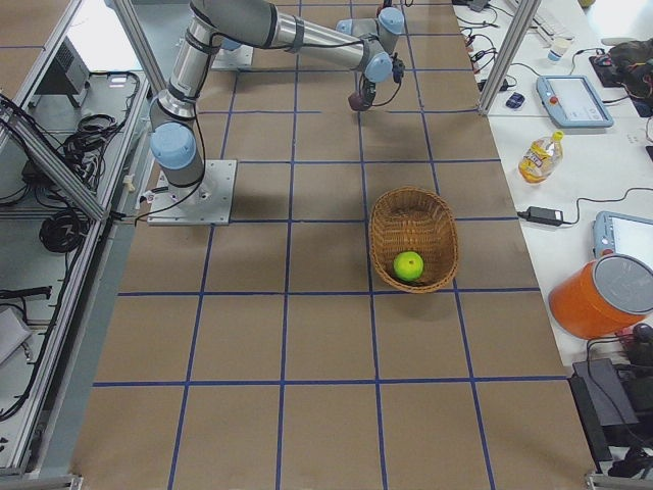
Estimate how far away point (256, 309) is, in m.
1.039
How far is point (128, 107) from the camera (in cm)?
238.1
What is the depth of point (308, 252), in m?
1.125
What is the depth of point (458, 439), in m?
0.877
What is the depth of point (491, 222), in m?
1.172
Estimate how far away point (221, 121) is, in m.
1.397
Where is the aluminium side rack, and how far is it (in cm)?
(72, 132), 226.6 cm
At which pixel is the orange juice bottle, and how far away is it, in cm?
(541, 157), 126.1 cm
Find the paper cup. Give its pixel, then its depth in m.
(560, 44), 1.626 m
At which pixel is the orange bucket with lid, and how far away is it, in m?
(608, 295), 0.916 m
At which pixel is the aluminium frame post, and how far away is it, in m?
(523, 19), 1.102 m
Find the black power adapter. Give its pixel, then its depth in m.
(533, 213), 1.260 m
